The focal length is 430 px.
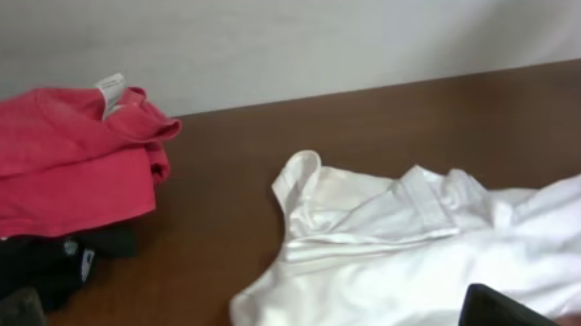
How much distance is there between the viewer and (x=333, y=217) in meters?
0.39

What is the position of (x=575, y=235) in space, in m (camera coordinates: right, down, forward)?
(0.214, 0.055, 0.339)

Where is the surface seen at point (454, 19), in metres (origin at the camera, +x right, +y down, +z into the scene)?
(0.230, -0.202, 0.617)

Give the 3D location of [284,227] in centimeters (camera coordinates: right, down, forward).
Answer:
(-0.6, 5.8, 38.7)

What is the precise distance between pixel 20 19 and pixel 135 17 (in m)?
0.14

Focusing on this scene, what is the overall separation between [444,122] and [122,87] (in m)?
0.38

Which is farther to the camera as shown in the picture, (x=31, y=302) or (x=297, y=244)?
(x=297, y=244)

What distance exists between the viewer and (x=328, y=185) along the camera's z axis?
430mm

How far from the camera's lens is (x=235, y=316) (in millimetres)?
304

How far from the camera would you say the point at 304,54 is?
0.60 m

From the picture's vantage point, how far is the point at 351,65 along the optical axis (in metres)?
0.62

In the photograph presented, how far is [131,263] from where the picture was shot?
0.36m

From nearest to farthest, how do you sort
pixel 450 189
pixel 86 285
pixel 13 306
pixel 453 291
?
1. pixel 13 306
2. pixel 453 291
3. pixel 86 285
4. pixel 450 189

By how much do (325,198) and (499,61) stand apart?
418 millimetres

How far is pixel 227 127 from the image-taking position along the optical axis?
57.2 centimetres

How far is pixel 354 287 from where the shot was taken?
12.28 inches

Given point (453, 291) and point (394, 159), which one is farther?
point (394, 159)

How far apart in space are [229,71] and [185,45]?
70mm

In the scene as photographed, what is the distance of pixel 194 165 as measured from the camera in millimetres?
494

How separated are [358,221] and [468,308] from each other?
0.28m

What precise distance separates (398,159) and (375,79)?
0.20 meters

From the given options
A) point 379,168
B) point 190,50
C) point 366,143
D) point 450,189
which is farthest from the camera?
point 190,50

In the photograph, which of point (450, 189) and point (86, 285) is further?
point (450, 189)
